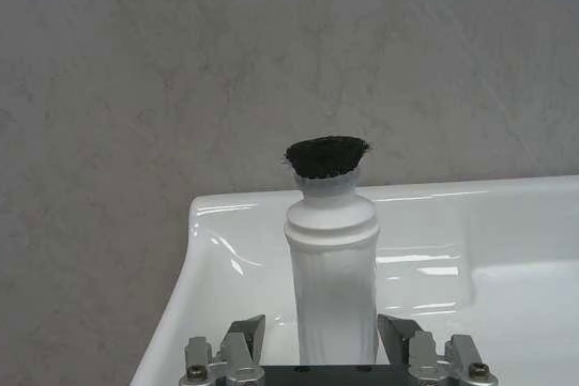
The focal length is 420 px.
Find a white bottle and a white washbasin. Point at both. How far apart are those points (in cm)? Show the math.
White bottle: at (332, 226), depth ≈ 16.0 cm
White washbasin: at (527, 264), depth ≈ 34.8 cm
Offset in the image plane ≈ 17.8 cm
Depth offset = 34.8 - 16.0 = 18.8 cm
Straight-line distance = √(offset in the image plane² + depth offset²) = √(17.8² + 18.8²) = 25.9 cm
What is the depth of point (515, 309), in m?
0.308
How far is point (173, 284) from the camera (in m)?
0.387
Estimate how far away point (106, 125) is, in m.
0.323
